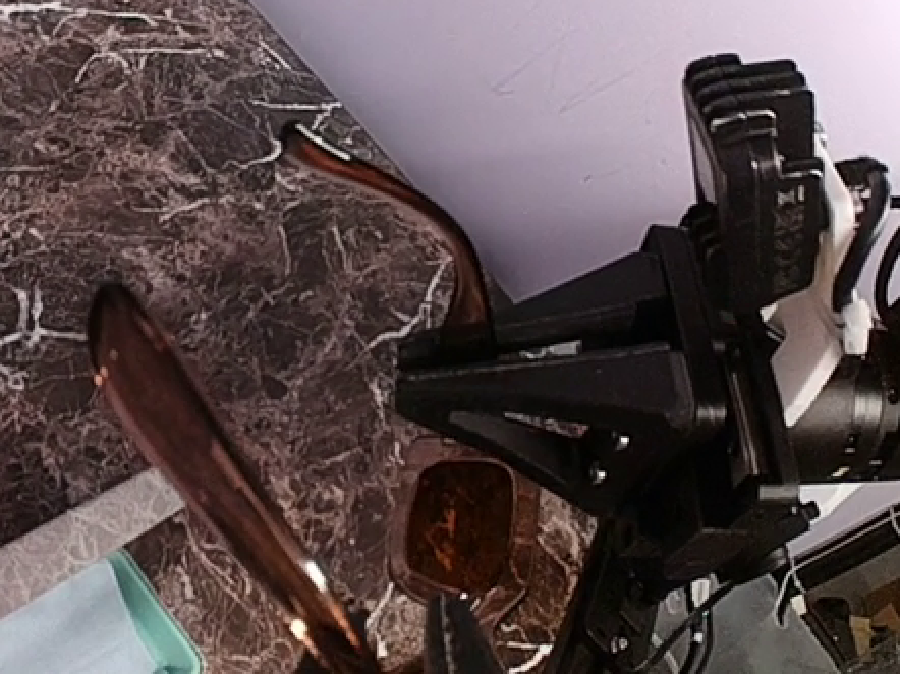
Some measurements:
What 3D move, in the hand's own frame, puts the fingertips on the thin brown temple at pixel (170,422)? Reply in plain English. Answer: From the current fingertip position, the thin brown temple at pixel (170,422) is reached by moving 2.1 centimetres left, 5.0 centimetres up and 1.5 centimetres back.
